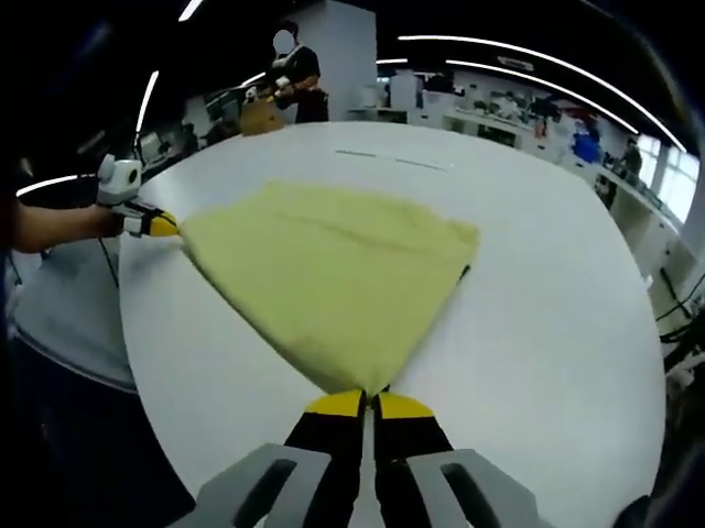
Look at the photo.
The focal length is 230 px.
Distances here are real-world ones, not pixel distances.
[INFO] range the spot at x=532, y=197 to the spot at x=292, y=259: 440mm
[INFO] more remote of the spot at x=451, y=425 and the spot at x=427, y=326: the spot at x=427, y=326
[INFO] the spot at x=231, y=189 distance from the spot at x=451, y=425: 523mm
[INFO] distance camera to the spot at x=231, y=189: 406mm
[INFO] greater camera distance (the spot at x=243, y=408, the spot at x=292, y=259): the spot at x=292, y=259
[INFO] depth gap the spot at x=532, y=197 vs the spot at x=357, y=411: 257mm
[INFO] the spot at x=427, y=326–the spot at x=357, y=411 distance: 90mm
